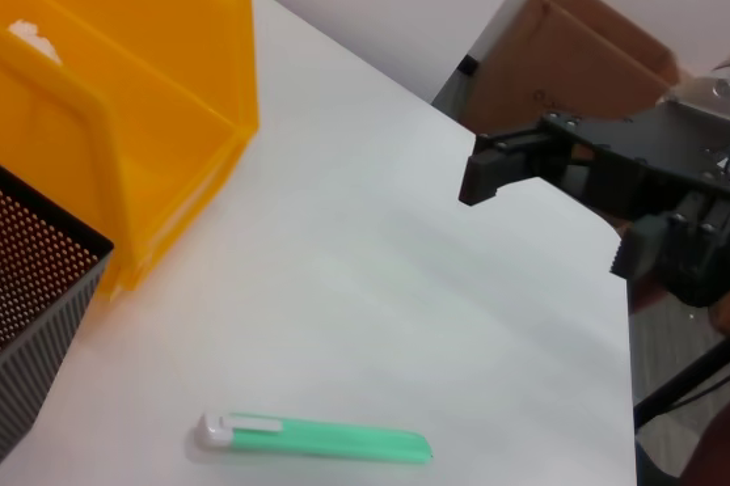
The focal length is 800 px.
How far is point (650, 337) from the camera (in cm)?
206.0
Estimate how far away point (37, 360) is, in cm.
24.6
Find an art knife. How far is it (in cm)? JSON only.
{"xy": [320, 440], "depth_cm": 37.2}
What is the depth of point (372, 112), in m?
0.621
